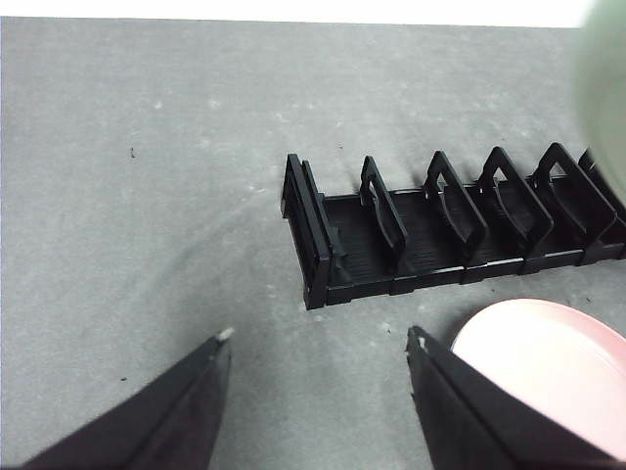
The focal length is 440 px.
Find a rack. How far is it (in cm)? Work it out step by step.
Location: (441, 230)
Edge pixels: (443, 152), (464, 282)
Size in pixels = √((464 − 443)² + (282 − 152)²) = 132 px
Real size ≈ 12.6 cm
Depth = focal length × real size ÷ size in pixels = 440 × 12.6 ÷ 132 = 42.0 cm
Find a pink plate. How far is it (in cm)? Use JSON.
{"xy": [554, 366], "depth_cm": 39.6}
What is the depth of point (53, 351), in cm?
34.4
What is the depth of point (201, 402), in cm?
9.8
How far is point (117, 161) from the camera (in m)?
0.472
